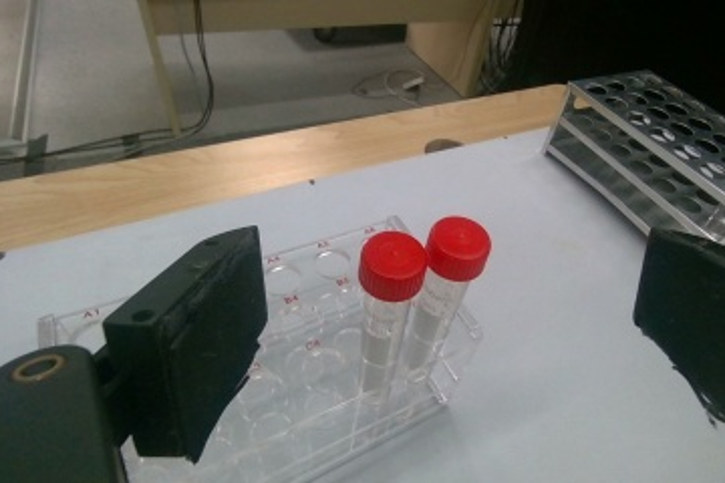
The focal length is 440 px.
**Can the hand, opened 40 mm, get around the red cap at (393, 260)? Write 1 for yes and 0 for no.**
1

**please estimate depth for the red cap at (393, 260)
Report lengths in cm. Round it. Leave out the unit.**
13

